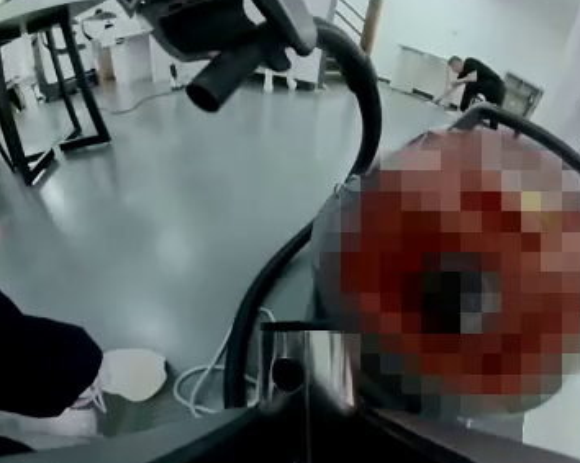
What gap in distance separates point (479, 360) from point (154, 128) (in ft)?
5.860

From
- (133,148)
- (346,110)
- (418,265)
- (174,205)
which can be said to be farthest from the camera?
(346,110)

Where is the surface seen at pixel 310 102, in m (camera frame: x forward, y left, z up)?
(2.099, -0.161, 1.124)

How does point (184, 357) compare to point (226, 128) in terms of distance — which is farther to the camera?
point (226, 128)

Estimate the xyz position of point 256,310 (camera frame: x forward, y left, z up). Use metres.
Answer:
(0.510, 0.074, -0.166)

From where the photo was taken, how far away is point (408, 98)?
3.289 m

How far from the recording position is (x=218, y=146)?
1.242 m

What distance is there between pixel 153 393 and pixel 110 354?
116 mm

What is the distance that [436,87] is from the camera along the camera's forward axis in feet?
11.379

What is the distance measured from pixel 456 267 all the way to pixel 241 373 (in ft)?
1.348

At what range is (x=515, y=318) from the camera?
4.07 inches

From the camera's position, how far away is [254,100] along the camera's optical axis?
1969mm

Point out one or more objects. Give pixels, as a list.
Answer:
- black-legged table (7, 90)
- shiny wand (300, 401)

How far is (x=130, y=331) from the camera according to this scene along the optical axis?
47.3 cm

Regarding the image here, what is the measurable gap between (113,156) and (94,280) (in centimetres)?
86.7

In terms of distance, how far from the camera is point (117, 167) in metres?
1.055

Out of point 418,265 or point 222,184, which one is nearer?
point 418,265

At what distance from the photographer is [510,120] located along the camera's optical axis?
0.158 metres
